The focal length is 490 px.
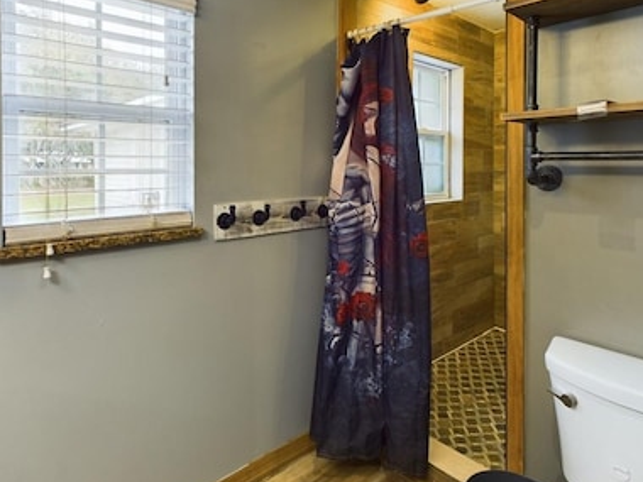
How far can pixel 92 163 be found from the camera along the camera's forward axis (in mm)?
1486

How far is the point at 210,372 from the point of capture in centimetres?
179

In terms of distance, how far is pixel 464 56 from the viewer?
333 centimetres

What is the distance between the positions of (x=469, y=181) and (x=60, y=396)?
2873 millimetres

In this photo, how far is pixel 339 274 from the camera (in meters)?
2.02

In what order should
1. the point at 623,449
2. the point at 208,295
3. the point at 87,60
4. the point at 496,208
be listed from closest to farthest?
the point at 623,449, the point at 87,60, the point at 208,295, the point at 496,208

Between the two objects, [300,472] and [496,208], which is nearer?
[300,472]

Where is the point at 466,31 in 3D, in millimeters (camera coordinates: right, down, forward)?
(923, -1334, 3349)

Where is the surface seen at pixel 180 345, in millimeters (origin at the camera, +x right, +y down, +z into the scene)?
(-507, 378, 1692)

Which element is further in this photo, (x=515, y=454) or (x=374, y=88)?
(x=374, y=88)

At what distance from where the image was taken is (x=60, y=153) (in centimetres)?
142

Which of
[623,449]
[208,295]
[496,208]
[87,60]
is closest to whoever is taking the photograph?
[623,449]

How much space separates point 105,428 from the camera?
151cm

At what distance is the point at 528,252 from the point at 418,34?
177 cm

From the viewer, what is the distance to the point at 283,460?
2.04m

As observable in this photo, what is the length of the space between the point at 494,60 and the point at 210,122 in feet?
8.67

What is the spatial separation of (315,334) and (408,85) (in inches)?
42.9

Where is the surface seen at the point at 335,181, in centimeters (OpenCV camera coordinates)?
(5, -24, 206)

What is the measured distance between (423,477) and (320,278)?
36.9 inches

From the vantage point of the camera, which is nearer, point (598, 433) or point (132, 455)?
point (598, 433)

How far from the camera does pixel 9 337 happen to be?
1.31 m

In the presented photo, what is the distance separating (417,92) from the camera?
321 centimetres

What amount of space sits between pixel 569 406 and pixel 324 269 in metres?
1.14
